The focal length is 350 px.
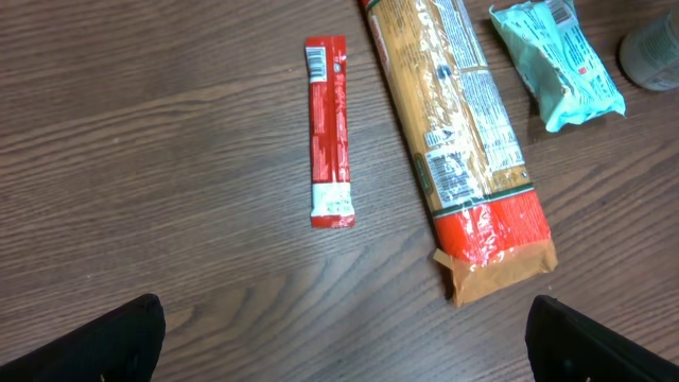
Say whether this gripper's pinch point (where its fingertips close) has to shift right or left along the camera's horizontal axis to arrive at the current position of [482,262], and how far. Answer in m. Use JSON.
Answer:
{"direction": "right", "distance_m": 0.104}

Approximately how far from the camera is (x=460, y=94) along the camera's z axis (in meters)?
0.264

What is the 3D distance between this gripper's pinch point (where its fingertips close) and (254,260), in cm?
17.6

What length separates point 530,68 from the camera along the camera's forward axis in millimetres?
294

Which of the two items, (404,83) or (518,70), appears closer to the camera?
(404,83)

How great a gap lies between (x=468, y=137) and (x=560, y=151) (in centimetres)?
10.8

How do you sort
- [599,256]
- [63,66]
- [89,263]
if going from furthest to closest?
[599,256] → [63,66] → [89,263]

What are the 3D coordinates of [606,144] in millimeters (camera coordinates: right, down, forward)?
(241, -43, 309)

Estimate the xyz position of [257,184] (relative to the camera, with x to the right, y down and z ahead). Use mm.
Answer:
(-65, -6, 268)

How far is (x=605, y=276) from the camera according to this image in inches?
11.37

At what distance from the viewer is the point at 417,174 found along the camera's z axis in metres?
0.284

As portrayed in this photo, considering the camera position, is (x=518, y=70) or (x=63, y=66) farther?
(x=518, y=70)

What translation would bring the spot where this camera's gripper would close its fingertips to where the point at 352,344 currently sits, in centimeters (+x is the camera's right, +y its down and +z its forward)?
(1.0, 8.0, 16.2)

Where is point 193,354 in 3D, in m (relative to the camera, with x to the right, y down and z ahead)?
(-0.105, 0.116, 0.244)

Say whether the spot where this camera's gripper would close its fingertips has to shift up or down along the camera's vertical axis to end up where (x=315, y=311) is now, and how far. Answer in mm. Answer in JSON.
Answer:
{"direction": "down", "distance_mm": 56}

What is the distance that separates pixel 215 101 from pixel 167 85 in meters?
0.040

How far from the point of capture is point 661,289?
29.3cm

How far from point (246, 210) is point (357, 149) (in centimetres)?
10.0

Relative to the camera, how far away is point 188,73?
276mm

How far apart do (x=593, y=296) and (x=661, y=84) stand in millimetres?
202

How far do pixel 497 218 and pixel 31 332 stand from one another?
0.337 m

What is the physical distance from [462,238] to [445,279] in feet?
0.135

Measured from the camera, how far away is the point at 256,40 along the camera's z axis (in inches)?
11.28

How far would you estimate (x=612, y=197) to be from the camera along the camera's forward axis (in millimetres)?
301

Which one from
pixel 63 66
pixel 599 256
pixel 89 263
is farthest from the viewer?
pixel 599 256

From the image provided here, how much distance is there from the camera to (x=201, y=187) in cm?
26.2

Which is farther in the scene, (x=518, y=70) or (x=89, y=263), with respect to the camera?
(x=518, y=70)
